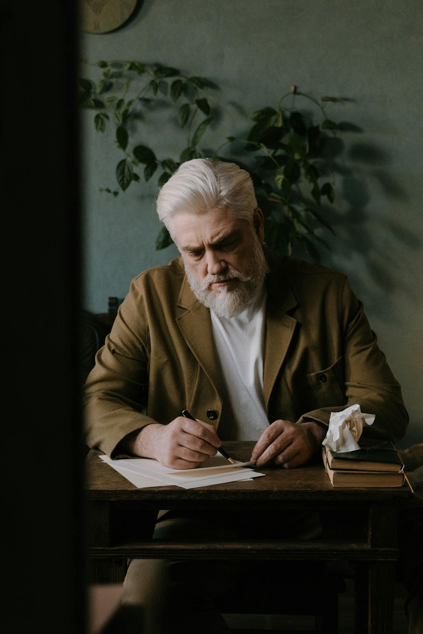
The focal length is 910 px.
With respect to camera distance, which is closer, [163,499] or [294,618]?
[163,499]

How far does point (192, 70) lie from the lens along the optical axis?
12.7 ft

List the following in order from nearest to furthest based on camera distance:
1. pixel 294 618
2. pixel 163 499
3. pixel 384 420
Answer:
pixel 163 499
pixel 384 420
pixel 294 618

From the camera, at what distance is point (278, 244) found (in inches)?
140

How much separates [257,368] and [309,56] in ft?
6.31

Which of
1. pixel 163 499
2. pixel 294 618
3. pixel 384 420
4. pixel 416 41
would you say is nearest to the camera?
pixel 163 499

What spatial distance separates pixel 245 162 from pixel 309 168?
13.3 inches

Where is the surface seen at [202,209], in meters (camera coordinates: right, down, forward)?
(-0.02, -0.26, 2.22)

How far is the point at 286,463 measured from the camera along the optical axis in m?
1.83

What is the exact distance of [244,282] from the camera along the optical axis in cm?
227

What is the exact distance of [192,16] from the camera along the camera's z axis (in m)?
3.84

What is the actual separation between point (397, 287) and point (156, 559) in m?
2.21

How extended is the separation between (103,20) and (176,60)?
0.35 m

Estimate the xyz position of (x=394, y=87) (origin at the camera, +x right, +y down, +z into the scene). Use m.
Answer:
(0.75, -0.94, 3.74)

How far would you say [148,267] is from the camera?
393 cm

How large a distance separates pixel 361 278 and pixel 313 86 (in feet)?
2.71

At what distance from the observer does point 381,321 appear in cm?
383

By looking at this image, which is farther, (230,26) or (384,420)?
(230,26)

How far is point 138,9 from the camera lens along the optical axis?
3.86 metres

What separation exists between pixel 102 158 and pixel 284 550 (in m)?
2.60

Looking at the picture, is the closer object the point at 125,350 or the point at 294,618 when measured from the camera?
the point at 125,350

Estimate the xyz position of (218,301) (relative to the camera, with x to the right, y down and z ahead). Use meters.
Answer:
(0.02, -0.04, 2.27)

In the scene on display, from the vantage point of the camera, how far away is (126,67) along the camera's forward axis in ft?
12.5
